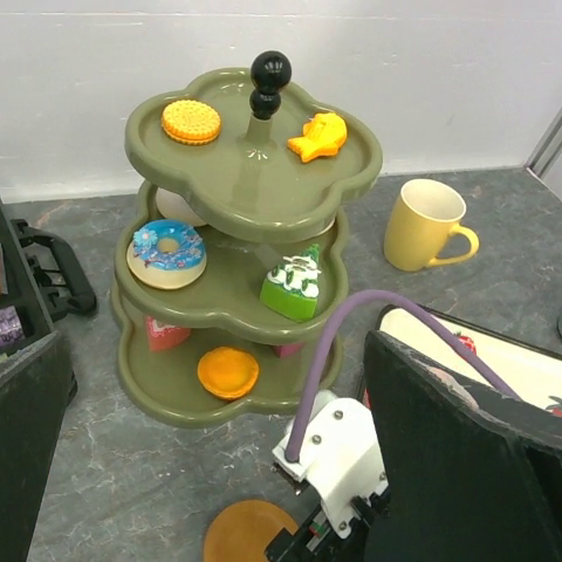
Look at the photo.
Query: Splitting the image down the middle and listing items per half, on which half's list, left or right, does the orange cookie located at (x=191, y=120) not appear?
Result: Right.
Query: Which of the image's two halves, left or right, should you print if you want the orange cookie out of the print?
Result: Right.
